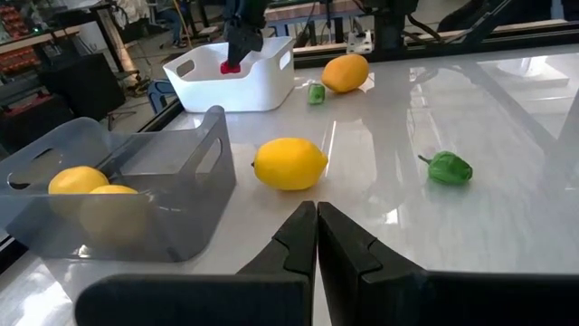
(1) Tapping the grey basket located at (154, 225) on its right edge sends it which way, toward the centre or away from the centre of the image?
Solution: away from the centre
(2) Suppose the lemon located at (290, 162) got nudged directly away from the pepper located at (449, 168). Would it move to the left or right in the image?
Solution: left
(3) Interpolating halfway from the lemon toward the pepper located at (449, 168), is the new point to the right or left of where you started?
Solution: right
